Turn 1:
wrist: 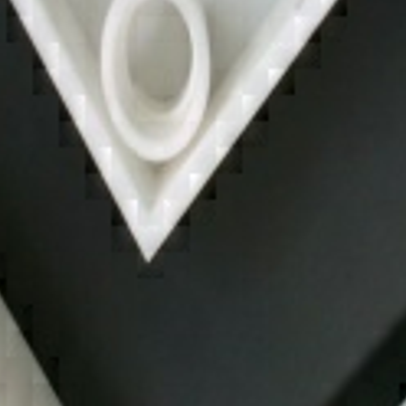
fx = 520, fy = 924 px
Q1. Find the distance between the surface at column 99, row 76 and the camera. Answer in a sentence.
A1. I'd estimate 172 millimeters.

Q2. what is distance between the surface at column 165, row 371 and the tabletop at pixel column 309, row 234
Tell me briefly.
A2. 63 millimeters

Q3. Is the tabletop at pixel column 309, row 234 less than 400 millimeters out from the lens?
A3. Yes

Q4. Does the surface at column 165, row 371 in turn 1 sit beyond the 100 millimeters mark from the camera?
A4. Yes

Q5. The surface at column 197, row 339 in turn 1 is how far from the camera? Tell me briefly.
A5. Looks like 199 millimeters.

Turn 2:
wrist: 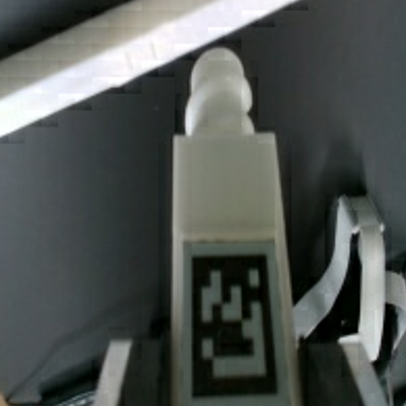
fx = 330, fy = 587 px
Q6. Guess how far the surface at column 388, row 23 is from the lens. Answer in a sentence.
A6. That's 330 millimeters.

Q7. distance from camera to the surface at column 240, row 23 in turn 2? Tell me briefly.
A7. Approximately 264 millimeters.

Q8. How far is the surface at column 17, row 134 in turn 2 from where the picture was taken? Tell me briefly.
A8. Depth: 319 millimeters.

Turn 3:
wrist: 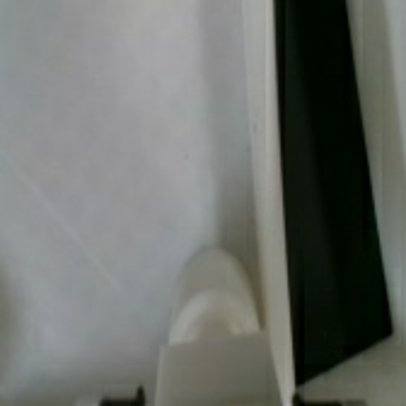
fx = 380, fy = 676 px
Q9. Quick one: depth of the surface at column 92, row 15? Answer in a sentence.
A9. I'd say 135 millimeters.

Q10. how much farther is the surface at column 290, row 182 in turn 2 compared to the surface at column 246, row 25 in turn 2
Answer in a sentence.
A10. The gap is 118 millimeters.

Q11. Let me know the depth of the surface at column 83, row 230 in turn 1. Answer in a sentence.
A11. The depth is 192 millimeters.

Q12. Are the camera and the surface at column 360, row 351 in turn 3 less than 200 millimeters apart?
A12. Yes

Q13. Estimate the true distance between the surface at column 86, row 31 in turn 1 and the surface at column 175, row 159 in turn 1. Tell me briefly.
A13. Looks like 41 millimeters.

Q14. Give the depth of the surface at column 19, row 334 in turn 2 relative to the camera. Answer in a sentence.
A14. That's 481 millimeters.

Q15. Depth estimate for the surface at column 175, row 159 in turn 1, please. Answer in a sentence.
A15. The surface at column 175, row 159 in turn 1 sits about 165 millimeters away.

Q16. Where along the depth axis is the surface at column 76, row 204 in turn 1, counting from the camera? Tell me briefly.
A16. Maybe 190 millimeters.

